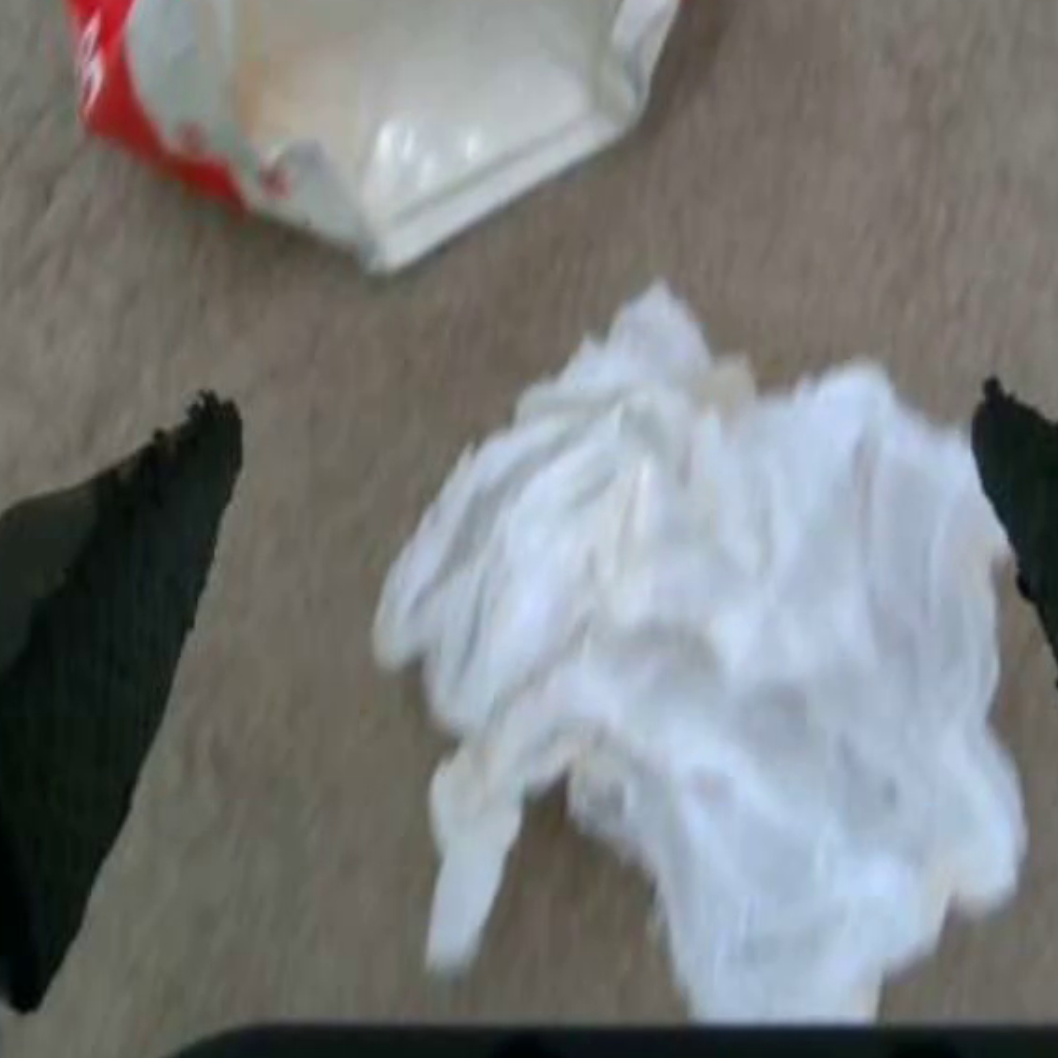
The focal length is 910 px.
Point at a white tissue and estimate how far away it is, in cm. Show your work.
Pixel: (697, 598)
Endpoints: (423, 673), (994, 638)
Apparent size = sqrt((994 - 423)^2 + (673 - 638)^2) = 572 px
Physical size: about 9.9 cm
Depth = focal length * physical size / apparent size = 910 * 9.9 / 572 = 15.8 cm
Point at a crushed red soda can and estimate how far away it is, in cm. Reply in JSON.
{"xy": [386, 2], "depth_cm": 18.9}
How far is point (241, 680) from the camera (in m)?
0.19
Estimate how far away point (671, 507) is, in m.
0.16
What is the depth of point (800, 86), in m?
0.19
